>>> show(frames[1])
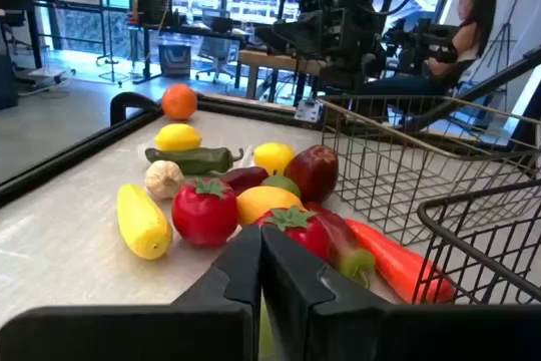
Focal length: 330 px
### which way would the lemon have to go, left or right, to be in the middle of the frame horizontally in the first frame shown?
right

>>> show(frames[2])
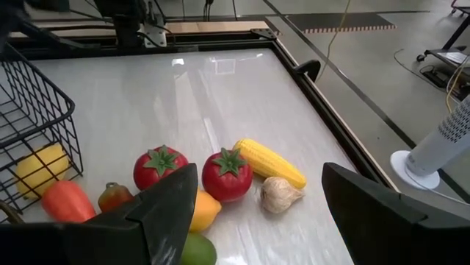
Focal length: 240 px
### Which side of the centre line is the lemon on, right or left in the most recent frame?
left

